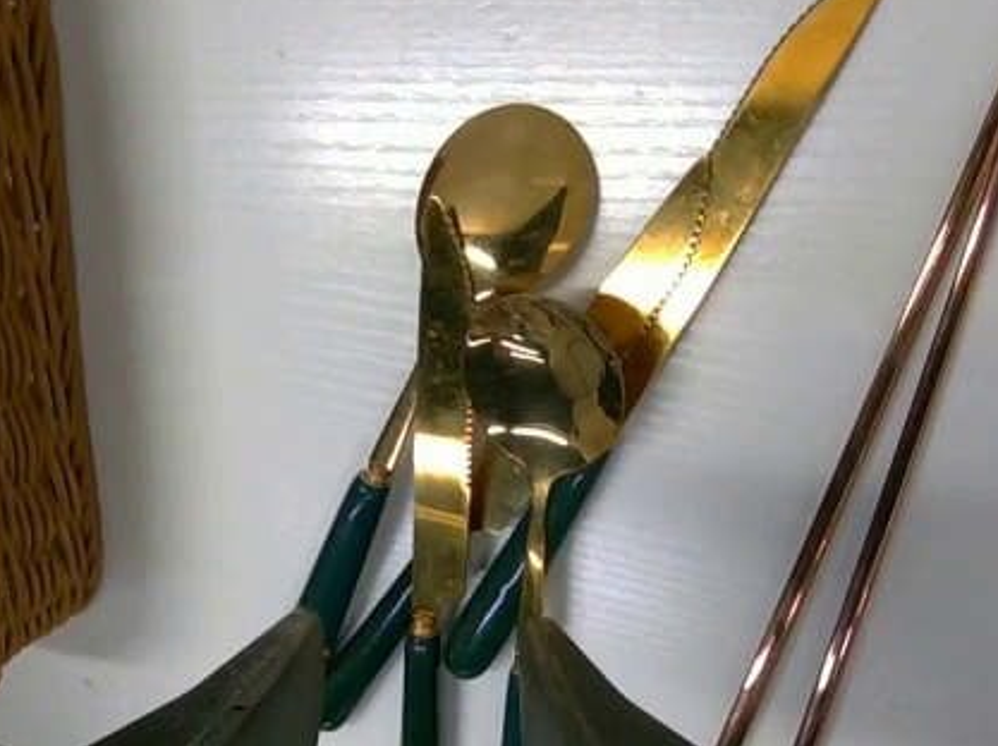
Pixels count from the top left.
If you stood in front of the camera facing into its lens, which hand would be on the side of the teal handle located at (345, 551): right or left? Right
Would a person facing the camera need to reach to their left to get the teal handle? No
